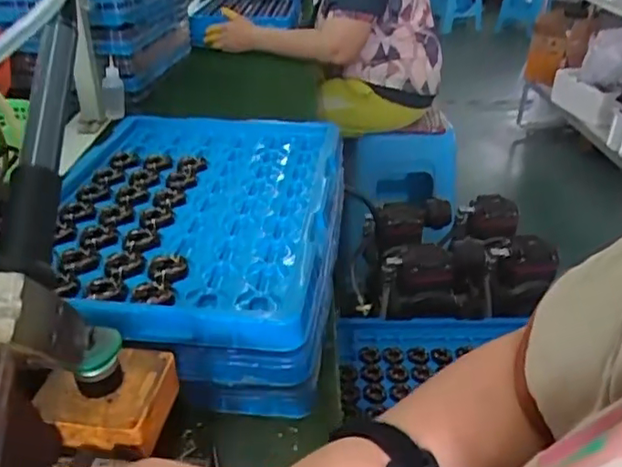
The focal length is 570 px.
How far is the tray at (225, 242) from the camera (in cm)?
54.4
